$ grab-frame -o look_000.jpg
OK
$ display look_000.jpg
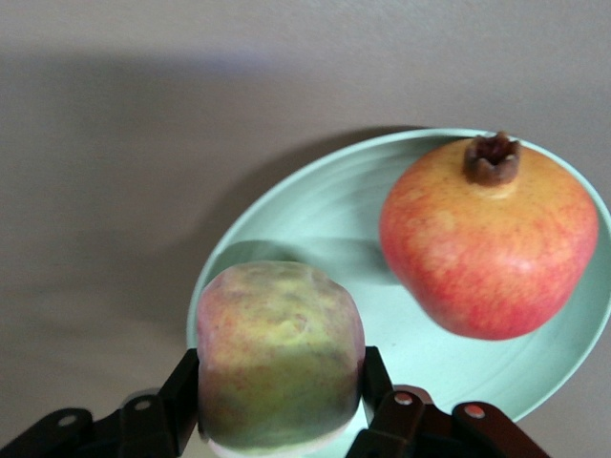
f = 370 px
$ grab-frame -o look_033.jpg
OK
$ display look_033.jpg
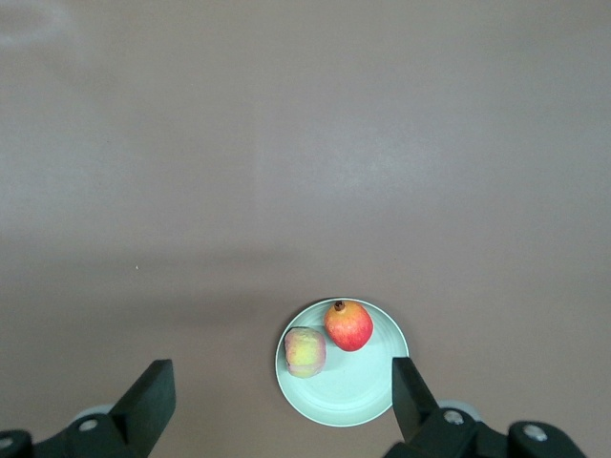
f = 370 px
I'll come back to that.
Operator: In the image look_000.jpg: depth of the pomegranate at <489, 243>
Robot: Judging by eye, the pomegranate at <489, 243> is 4.4 in from the camera.
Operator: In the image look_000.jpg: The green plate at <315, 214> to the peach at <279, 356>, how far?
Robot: The distance of the green plate at <315, 214> from the peach at <279, 356> is about 2.8 in.
